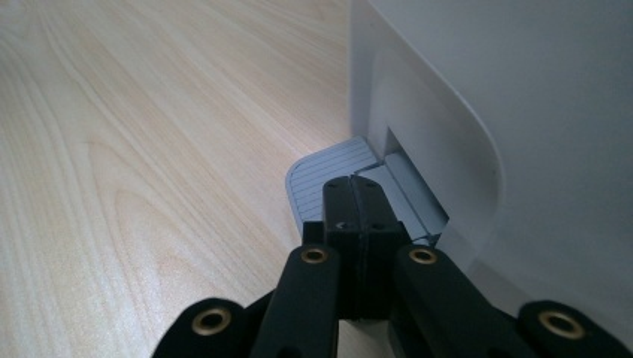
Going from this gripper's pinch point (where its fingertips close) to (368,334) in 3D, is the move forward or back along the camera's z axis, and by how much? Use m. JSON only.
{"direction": "back", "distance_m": 0.020}

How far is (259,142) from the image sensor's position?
157mm

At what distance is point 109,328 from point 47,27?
24.4 centimetres

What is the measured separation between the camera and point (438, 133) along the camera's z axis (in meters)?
0.077

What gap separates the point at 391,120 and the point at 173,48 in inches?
6.83

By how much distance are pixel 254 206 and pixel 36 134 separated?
0.127 meters

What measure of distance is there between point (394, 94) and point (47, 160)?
165 mm

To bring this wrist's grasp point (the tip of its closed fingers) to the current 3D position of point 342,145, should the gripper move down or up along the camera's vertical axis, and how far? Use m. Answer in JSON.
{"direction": "up", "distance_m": 0.019}

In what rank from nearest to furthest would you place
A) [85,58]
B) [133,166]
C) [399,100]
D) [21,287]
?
[399,100]
[21,287]
[133,166]
[85,58]

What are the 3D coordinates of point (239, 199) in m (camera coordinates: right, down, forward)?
(-0.032, 0.009, 0.137)

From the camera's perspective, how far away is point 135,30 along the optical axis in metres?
0.229

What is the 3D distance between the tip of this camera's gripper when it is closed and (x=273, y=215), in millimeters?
34

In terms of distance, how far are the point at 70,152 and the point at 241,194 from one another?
0.092 metres

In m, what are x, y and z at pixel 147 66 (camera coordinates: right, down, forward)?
(-0.105, -0.070, 0.201)

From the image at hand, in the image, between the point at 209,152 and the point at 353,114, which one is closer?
the point at 353,114

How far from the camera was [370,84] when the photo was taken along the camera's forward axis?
0.110 m

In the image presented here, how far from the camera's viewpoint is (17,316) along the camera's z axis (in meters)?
0.111

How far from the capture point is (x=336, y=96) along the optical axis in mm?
177

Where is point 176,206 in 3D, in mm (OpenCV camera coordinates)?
(-58, 12, 136)

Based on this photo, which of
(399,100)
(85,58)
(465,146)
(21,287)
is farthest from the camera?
(85,58)

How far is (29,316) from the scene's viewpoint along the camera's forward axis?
0.111 m

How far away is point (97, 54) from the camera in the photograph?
0.212 metres

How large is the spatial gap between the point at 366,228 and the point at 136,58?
0.204 m

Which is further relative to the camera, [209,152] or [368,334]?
[209,152]

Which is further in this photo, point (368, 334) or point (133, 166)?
point (133, 166)

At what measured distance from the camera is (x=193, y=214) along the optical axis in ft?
0.438

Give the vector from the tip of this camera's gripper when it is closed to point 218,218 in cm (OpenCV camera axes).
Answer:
(-4.8, 1.0, 2.0)
